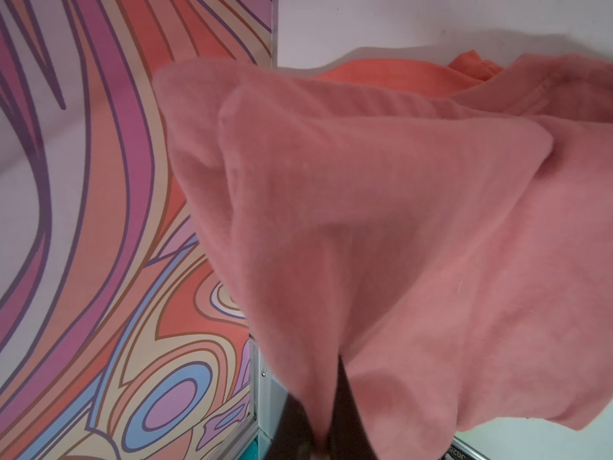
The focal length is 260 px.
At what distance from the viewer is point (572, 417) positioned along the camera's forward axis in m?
0.192

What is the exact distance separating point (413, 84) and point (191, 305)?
0.347 meters

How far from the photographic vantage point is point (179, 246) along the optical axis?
315mm

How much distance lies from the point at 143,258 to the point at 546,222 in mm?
346

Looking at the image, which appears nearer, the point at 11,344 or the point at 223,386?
the point at 11,344

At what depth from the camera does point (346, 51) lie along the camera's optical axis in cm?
22.9

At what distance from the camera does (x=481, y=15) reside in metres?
0.168

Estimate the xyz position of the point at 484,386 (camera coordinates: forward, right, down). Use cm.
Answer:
(19.0, 13.4, 11.0)

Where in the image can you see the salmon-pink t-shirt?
(405,239)

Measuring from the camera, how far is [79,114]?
0.700ft

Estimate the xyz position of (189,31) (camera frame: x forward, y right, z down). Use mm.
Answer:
(252, -113, -180)

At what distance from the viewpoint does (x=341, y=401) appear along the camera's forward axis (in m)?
0.071

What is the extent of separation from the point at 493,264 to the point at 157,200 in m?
0.303

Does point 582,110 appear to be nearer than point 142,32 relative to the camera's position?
Yes

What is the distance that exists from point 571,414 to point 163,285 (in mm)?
399

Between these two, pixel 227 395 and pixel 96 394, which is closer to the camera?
pixel 96 394

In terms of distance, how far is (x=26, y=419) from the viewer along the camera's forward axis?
245 mm

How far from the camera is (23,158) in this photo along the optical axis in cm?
19.8
